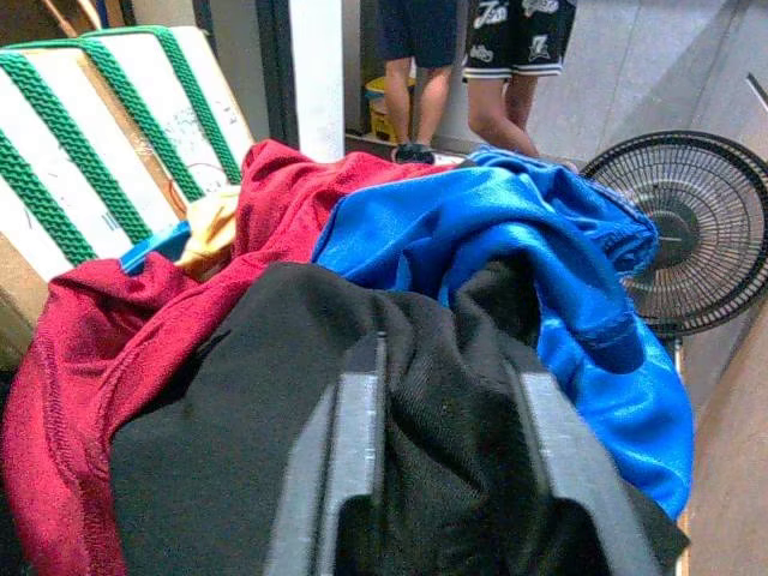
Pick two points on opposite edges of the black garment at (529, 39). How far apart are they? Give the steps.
Actual size ~ 26.0 cm
Edge pixels: (468, 39), (568, 39)
Size in the image = 568 - 468 = 100 px
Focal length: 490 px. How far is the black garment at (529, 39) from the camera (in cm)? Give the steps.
Distance = focal length * actual size / size in the image = 490 * 26.0 / 100 = 127.4 cm
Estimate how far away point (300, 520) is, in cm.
6.5
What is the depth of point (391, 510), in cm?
8.0
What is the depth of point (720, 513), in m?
0.701
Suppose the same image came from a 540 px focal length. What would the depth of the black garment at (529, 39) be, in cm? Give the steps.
Distance = focal length * actual size / size in the image = 540 * 26.0 / 100 = 140.4 cm
